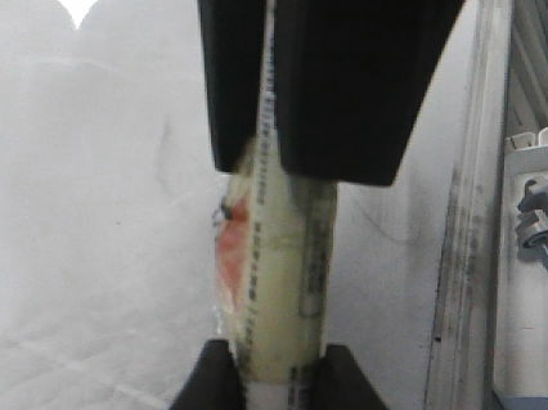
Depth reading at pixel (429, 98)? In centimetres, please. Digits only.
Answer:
29.5
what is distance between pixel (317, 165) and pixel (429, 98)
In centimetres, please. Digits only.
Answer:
20.9
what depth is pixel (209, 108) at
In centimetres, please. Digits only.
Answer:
11.8
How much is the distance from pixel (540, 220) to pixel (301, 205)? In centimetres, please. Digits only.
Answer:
36.5
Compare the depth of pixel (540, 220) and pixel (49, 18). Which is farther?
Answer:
pixel (540, 220)
